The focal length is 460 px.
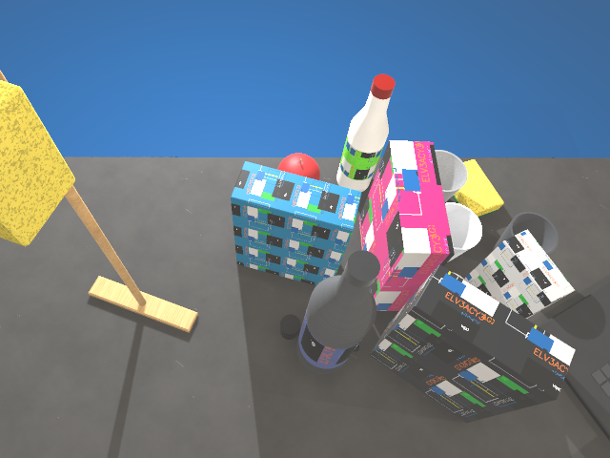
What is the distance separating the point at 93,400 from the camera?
2.025 ft

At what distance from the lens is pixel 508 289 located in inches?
24.24

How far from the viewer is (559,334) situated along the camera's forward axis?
0.709 m

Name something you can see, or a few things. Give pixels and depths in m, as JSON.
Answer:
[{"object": "bottle", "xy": [338, 315], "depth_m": 0.474}, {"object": "sponge", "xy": [477, 192], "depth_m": 0.802}, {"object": "box", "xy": [405, 222], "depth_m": 0.546}]

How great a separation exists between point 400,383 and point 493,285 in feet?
0.624

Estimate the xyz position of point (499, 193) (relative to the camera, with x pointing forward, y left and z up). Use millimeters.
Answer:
(840, -355, 65)

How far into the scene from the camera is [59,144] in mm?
1610

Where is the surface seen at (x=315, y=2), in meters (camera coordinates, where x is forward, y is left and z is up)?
(2.097, -0.050, 1.028)

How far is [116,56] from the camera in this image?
1.830 meters

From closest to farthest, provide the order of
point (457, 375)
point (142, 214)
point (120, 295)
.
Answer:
point (457, 375) < point (120, 295) < point (142, 214)

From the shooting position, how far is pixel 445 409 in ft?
2.141

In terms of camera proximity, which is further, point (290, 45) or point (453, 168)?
point (290, 45)

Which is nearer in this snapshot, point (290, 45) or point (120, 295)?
point (120, 295)

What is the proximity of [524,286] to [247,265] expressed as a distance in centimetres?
39.3

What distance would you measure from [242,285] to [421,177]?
12.41 inches

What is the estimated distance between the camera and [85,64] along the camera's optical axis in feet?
5.892

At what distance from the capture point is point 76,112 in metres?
1.683

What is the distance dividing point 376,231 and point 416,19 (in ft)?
5.840
